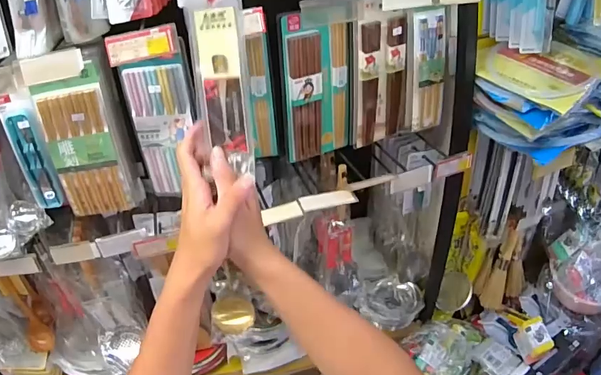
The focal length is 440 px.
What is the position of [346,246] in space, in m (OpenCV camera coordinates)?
(0.114, 0.147, 1.077)

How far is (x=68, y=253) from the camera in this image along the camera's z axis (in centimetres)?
72.9

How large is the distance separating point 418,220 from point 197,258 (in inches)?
29.69

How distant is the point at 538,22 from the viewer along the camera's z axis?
2.329 feet

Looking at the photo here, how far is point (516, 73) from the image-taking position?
749mm

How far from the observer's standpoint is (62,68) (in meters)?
0.52

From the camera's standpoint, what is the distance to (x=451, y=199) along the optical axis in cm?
95.5

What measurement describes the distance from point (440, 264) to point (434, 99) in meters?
0.43

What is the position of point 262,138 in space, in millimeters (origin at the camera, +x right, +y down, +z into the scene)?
(-77, -100, 877)

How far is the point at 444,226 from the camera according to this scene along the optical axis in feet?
3.27

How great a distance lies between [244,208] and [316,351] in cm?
18.0

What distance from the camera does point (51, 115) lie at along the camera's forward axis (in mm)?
608

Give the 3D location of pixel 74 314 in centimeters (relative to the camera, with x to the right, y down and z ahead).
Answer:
(-50.6, 31.9, 89.6)

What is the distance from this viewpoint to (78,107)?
620mm

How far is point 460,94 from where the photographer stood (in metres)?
0.80
